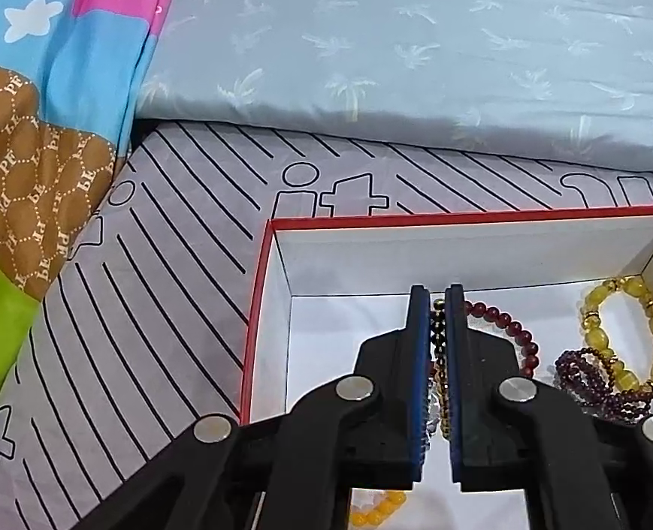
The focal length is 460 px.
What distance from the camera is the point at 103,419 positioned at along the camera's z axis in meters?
0.227

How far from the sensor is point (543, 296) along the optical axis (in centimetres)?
25.2

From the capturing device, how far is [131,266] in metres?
0.290

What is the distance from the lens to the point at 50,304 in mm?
273

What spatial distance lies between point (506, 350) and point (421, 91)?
0.284 m

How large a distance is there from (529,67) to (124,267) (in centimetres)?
36.2

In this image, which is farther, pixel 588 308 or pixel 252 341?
pixel 588 308

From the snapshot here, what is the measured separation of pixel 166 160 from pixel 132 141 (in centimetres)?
6.5

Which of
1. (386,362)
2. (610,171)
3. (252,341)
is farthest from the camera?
(610,171)

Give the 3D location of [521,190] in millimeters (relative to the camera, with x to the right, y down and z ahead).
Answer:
(139, -52, 307)

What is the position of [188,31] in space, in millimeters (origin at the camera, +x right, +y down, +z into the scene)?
(-151, -224, 414)

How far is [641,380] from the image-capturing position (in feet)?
0.691

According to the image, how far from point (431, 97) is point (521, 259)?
0.156 meters

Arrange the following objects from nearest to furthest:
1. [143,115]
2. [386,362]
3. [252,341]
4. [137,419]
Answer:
[386,362]
[252,341]
[137,419]
[143,115]

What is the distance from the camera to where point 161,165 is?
0.348 metres

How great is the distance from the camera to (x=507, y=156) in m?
0.327

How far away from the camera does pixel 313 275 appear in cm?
25.3

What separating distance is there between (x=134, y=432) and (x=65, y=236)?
181 millimetres

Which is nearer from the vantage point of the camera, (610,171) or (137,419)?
(137,419)

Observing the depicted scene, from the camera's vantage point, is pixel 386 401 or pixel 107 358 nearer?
pixel 386 401

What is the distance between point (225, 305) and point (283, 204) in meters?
0.086

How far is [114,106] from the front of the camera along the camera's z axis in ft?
1.141

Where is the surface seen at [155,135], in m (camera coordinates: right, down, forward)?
(-0.154, -0.104, 0.376)
